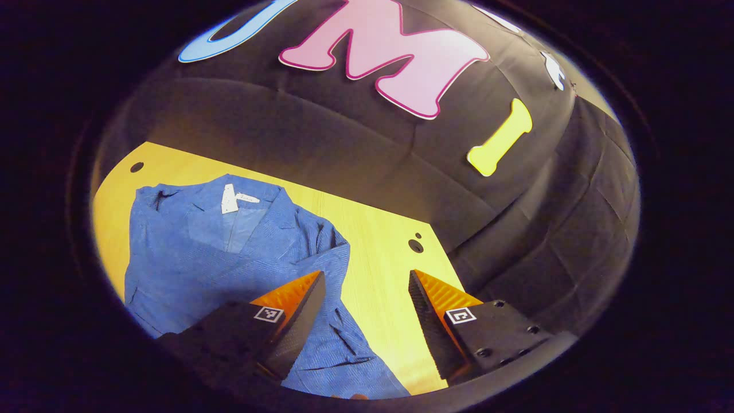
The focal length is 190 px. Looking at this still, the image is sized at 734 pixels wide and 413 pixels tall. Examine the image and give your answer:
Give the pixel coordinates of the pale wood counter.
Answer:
(378, 252)

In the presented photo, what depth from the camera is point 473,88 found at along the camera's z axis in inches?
8.87

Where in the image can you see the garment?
(229, 258)
